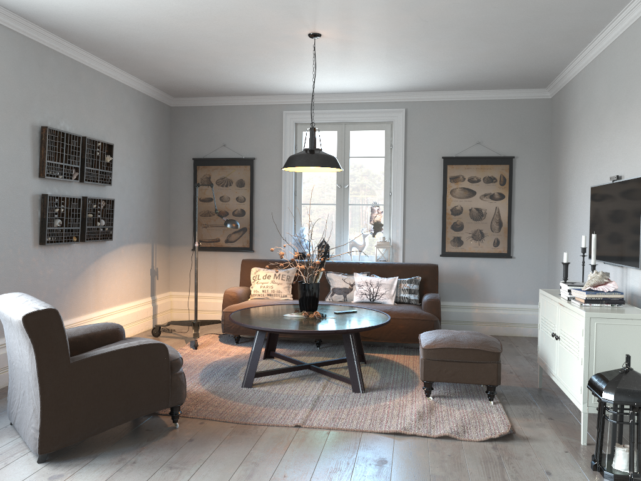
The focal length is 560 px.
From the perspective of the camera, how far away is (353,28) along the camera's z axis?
4.28 meters

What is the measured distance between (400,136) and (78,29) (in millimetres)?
3512

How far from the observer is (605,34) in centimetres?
427

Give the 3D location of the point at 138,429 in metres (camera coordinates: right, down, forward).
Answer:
(-1.08, 1.14, 3.28)

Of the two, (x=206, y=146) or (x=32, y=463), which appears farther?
(x=206, y=146)

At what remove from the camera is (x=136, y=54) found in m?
5.01

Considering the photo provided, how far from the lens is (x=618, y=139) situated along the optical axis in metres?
4.09

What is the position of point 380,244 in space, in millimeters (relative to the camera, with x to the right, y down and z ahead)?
(679, 87, 6307)

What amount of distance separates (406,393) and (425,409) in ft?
1.39

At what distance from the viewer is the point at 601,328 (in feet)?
10.2

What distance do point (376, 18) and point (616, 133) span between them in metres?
1.98

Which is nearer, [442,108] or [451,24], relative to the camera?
[451,24]

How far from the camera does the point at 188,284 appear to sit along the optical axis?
6885 mm

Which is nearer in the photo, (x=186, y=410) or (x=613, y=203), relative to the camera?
(x=186, y=410)

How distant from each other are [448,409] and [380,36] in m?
2.88

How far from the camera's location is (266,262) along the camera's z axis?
611cm

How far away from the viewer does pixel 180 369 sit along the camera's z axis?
10.9 ft

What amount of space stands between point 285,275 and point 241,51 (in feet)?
7.51

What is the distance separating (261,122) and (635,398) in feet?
16.6

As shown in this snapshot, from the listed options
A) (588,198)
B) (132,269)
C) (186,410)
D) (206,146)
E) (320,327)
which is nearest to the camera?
(186,410)

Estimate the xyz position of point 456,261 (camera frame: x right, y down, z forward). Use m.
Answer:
(1.56, 0.28, 6.34)

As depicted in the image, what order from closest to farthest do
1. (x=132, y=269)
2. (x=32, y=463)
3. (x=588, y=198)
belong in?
1. (x=32, y=463)
2. (x=588, y=198)
3. (x=132, y=269)

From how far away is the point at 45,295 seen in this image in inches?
180
